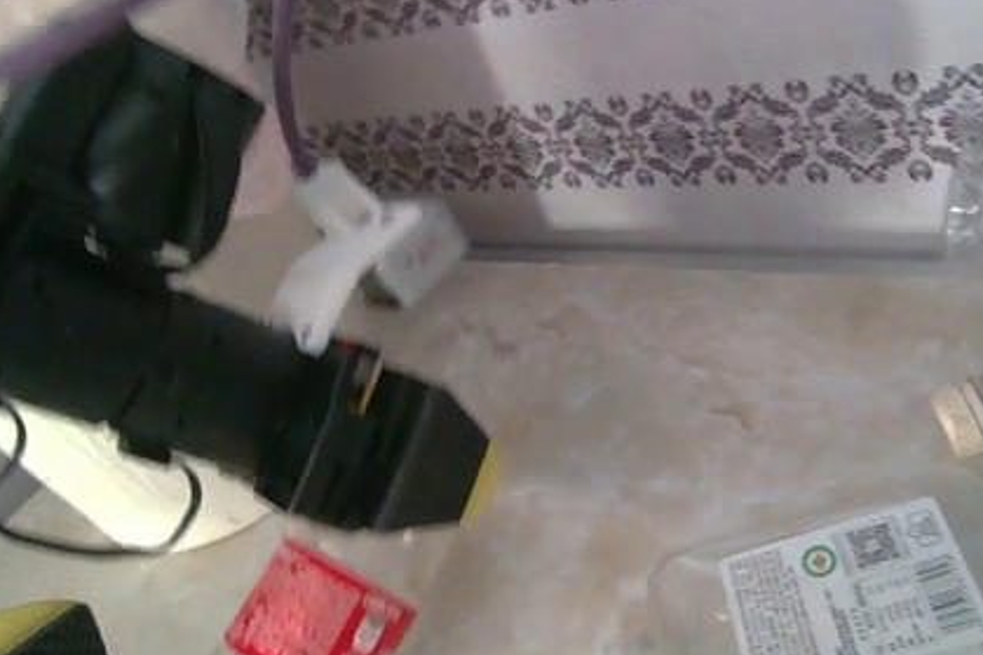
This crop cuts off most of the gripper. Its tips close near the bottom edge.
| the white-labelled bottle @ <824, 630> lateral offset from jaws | 3.7 inches right |
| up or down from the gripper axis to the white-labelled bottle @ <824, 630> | down |
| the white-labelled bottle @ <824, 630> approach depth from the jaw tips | 6.7 inches |
